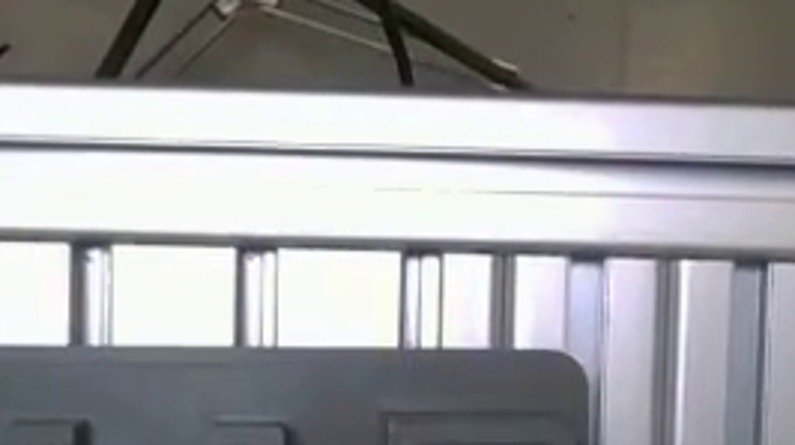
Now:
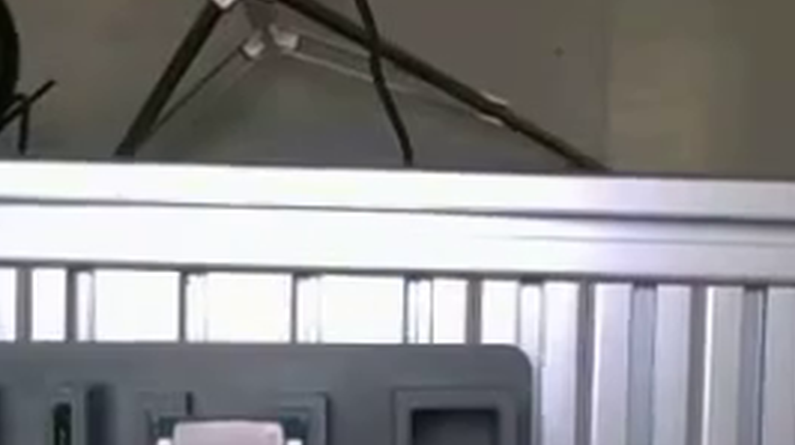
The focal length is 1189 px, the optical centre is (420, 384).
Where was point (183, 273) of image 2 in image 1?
[78, 245]
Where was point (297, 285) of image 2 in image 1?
[244, 263]
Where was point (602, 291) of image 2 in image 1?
[688, 273]
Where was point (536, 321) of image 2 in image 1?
[592, 316]
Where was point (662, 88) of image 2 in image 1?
[689, 57]
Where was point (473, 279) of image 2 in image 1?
[501, 255]
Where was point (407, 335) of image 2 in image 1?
[406, 338]
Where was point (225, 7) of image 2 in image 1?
out of view
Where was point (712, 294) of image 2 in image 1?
out of view
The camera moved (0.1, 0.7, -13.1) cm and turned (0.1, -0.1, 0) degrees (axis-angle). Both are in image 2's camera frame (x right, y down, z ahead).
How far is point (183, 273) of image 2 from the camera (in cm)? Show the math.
Same point in image 1: (78, 245)
Lens distortion: small
Corrected for the turn = (78, 245) rotated by (-0.1, 0.1, 0) degrees = (80, 247)
Shift in x = 80 − 183 = -103 px
Pixels from centre = 80 − 420 = -340 px
Depth = (focal length × move right − pixels from centre × move ahead) / shift = (1189 × 0.1 − (-340) × (-13.1)) / (-103) = (118.9 − 4454) / (-103) = -4335.1 / (-103) = 42.1 cm
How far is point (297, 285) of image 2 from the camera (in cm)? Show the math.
Same point in image 1: (244, 263)
Lens distortion: small
Corrected for the turn = (244, 263) rotated by (-0.1, 0.1, 0) degrees = (246, 265)
Shift in x = 246 − 297 = -51 px
Pixels from centre = 246 − 420 = -174 px
Depth = (focal length × move right − pixels from centre × move ahead) / shift = (1189 × 0.1 − (-174) × (-13.1)) / (-51) = (118.9 − 2279.4) / (-51) = -2160.5 / (-51) = 42.4 cm
